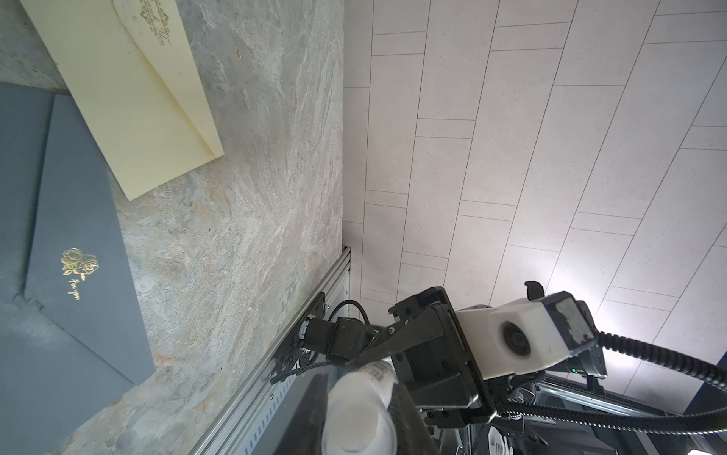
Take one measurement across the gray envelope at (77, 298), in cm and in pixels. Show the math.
Real size: about 21.7 cm
Opposite edges: (77, 108), (77, 427)
Size in the image = 427 - 108 = 319 px
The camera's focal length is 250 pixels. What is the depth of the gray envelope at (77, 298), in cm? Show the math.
Distance = focal length * real size / size in the image = 250 * 21.7 / 319 = 17.0 cm
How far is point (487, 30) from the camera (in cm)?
51.9
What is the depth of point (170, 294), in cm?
25.3
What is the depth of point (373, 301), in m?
0.86
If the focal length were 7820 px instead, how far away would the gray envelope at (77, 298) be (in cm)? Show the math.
Distance = focal length * real size / size in the image = 7820 * 21.7 / 319 = 532.0 cm
